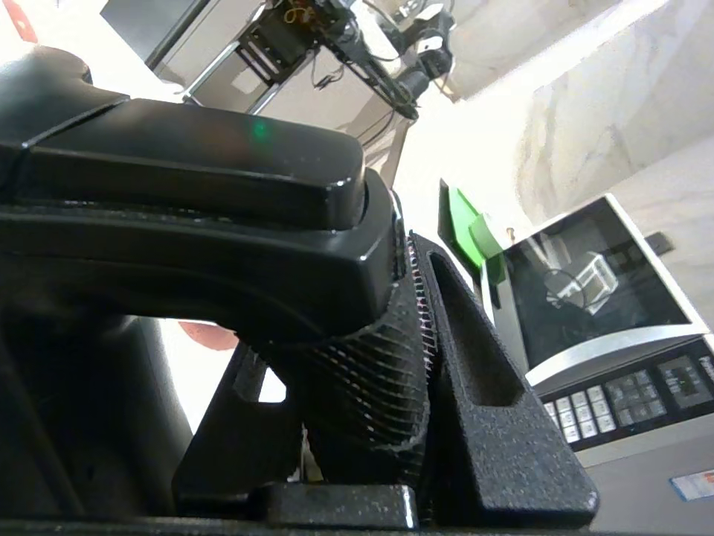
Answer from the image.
Prompt: How far into the scene is pixel (361, 44), counting from the camera? Report lengths in centimeters. No need to be exact.
Response: 113 cm, roughly.

Prompt: How far into the scene is pixel (673, 192), counting from the camera? Report lengths in centimeters. No need to be exact.
Response: 126 cm, roughly.

Prompt: How far into the scene is pixel (668, 224), counting from the camera? Report lengths in centimeters. No need to be exact.
Response: 120 cm, roughly.

Prompt: How far into the scene is pixel (548, 303), counting from the camera? Report lengths in centimeters. No need to be exact.
Response: 76 cm, roughly.

Prompt: How far into the scene is pixel (552, 50), counting from the camera? Report lengths in centimeters. No need to be exact.
Response: 155 cm, roughly.

Prompt: How far into the scene is pixel (671, 242), counting from the camera? Report lengths in centimeters. No need to be exact.
Response: 115 cm, roughly.

